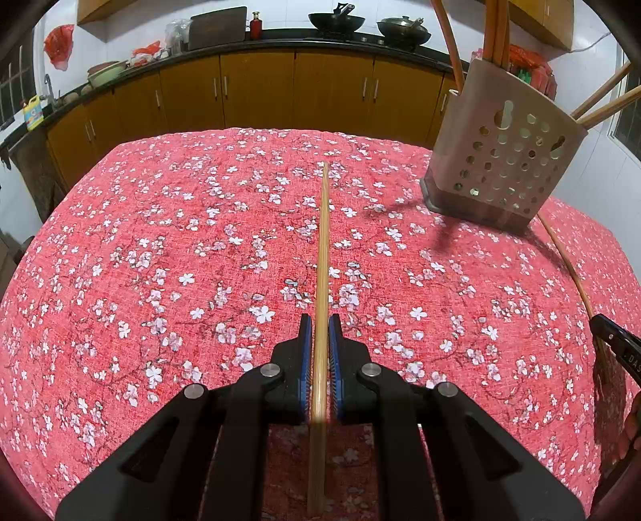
What's the camera depth reading for the point at (x=113, y=314), in inches?
4.6

Please report the distance between the lens and the point at (x=352, y=51). (in inches)
33.6

Need the farther of the point at (x=293, y=386) and the point at (x=193, y=138) from the camera.
point at (x=193, y=138)

